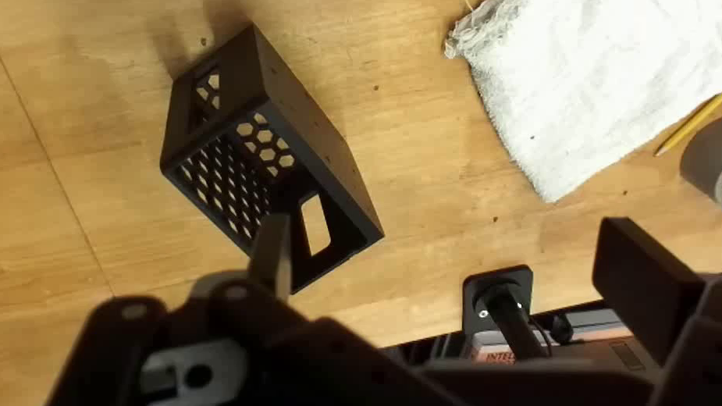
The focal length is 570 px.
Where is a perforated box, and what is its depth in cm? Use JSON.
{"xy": [256, 154], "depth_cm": 47.7}
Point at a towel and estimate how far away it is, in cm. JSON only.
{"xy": [606, 40], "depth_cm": 48.0}
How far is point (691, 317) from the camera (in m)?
0.100
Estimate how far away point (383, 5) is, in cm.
44.4
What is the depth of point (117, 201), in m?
0.488
